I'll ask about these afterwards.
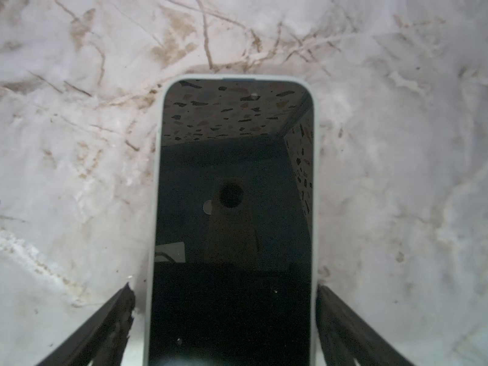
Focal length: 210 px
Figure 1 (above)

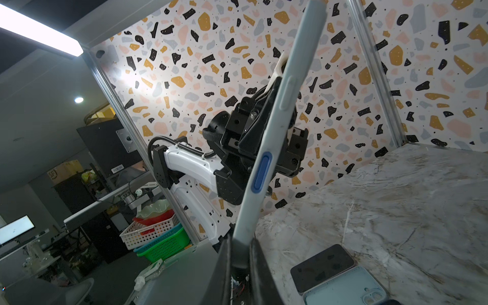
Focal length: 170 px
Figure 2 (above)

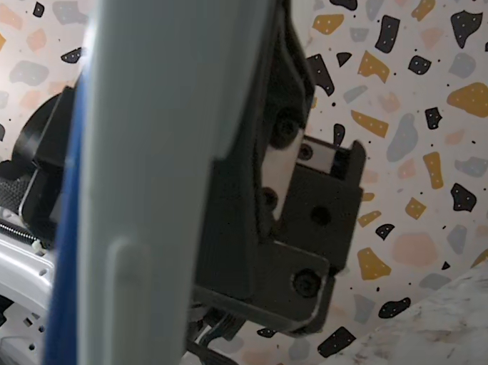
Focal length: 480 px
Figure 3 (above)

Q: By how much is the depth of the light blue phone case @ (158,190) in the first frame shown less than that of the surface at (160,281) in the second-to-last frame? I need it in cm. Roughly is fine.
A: 61 cm
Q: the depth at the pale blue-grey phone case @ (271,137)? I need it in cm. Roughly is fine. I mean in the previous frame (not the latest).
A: 8 cm
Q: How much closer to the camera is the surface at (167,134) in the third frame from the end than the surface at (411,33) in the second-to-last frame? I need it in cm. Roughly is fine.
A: 46 cm
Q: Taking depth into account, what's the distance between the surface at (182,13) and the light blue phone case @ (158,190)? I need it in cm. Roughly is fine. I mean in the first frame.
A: 9 cm
